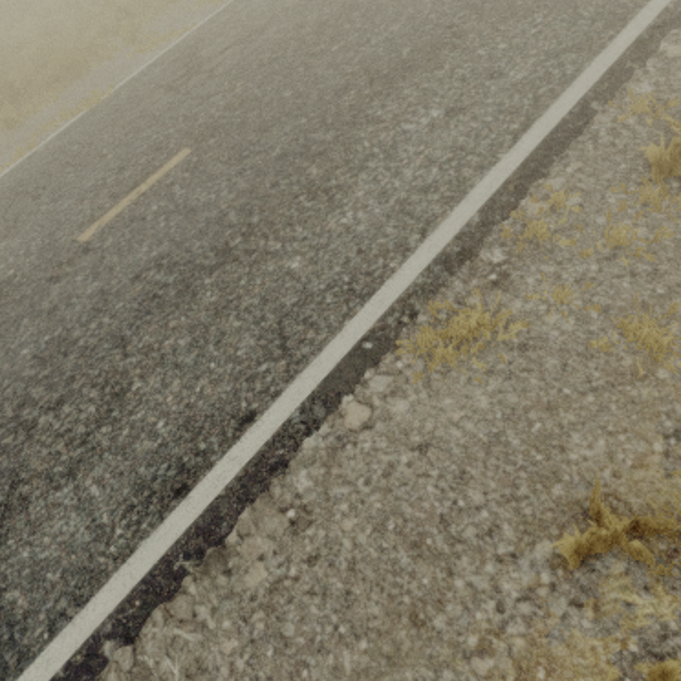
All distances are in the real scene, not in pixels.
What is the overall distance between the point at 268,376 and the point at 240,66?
548cm

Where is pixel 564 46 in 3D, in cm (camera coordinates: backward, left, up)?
(-605, -223, 299)

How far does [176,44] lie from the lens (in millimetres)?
9628

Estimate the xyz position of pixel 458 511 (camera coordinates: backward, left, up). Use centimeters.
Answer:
(-379, -67, -99)

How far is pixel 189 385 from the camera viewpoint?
466 cm

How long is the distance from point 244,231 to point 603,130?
131 inches

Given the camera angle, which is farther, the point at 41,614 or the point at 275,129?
the point at 275,129

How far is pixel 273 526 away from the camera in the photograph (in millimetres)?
4000

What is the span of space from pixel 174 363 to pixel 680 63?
530 centimetres

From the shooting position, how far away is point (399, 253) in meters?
4.96

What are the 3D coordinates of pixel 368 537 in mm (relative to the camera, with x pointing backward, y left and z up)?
(-3824, -142, -1180)

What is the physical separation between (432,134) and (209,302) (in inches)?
108

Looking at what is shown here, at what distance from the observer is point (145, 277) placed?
5583 millimetres

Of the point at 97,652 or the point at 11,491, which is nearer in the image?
the point at 97,652

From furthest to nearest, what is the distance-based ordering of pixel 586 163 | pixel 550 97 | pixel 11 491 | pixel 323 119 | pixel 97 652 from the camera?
pixel 323 119 → pixel 550 97 → pixel 586 163 → pixel 11 491 → pixel 97 652

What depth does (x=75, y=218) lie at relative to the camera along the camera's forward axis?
6685 mm

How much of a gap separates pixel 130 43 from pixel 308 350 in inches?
383

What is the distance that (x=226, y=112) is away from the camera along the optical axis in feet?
23.6

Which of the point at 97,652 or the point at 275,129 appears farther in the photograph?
the point at 275,129

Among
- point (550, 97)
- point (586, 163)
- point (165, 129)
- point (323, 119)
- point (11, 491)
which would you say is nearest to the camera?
point (11, 491)

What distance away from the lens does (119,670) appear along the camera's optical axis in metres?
3.66

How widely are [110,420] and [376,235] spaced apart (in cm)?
273

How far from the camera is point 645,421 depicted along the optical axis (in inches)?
151
